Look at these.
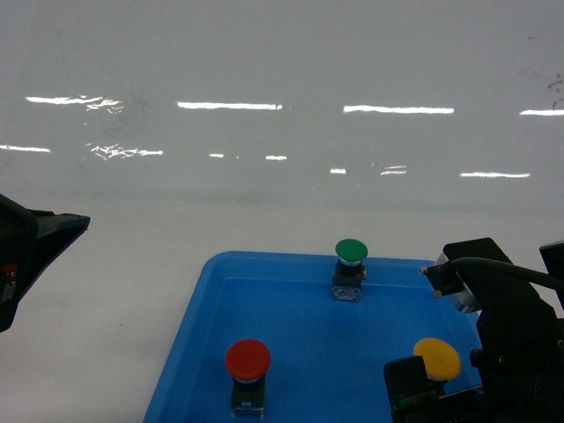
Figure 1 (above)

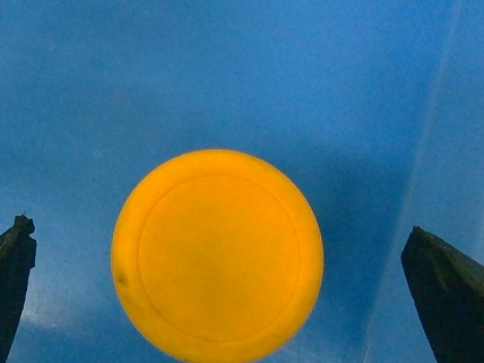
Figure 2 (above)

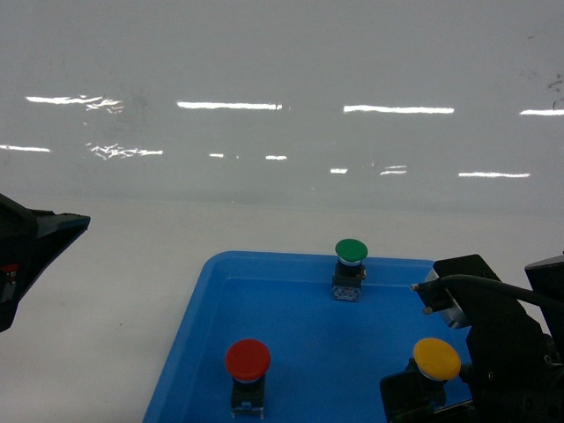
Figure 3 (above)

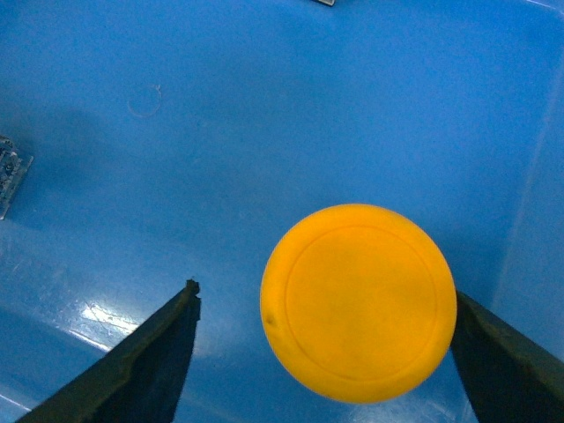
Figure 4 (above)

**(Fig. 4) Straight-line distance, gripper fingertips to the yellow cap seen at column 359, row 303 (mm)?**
35

